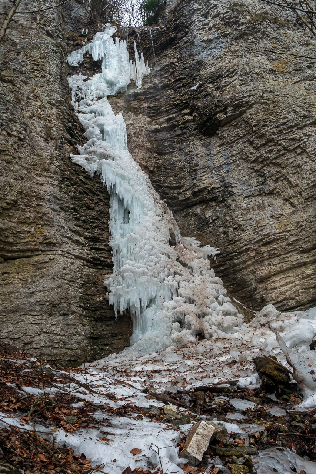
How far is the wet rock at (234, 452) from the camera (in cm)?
243.2
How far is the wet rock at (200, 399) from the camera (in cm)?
379.7
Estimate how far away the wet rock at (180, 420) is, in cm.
295.1
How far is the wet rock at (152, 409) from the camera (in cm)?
325.4
